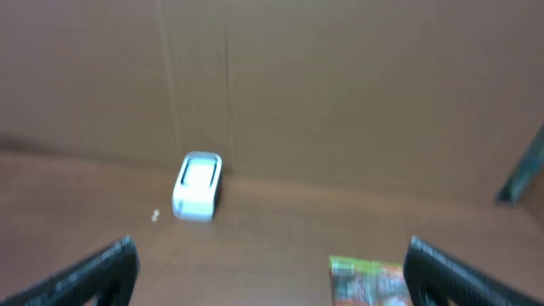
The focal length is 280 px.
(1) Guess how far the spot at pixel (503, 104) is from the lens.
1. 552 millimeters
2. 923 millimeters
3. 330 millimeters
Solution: 1
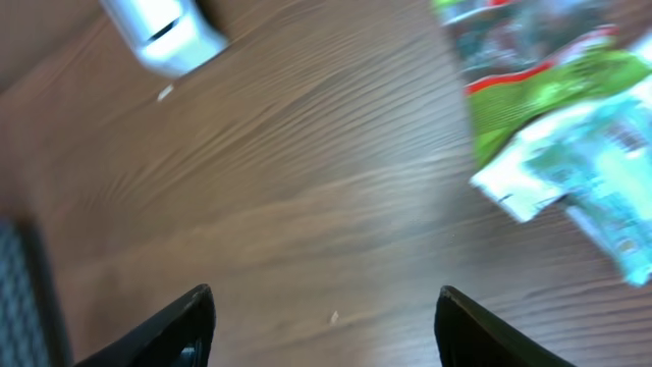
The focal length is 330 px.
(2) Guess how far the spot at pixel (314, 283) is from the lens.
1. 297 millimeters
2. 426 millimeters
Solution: 2
